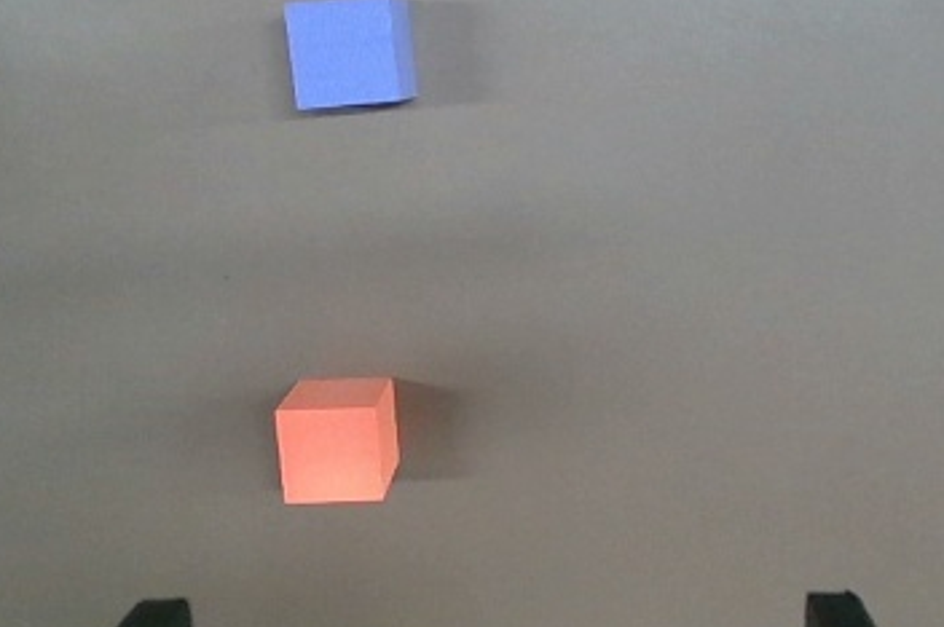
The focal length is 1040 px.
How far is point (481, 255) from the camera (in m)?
0.668
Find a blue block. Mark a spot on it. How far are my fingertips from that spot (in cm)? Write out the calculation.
Where the fingertips would meet: pixel (501, 614), depth ≈ 16.4 cm
Blue block: pixel (352, 44), depth ≈ 59.2 cm
Ahead = object depth - fingertip depth = 59.2 - 16.4 = 42.8 cm
Right of the fingertips ≈ -11.3 cm
Down from the fingertips ≈ -17.0 cm
Distance = √(ahead² + right² + down²) = √(42.8² + (-11.3)² + (-17.0)²) = 47.4 cm
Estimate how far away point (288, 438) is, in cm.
63.5
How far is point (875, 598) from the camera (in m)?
0.707
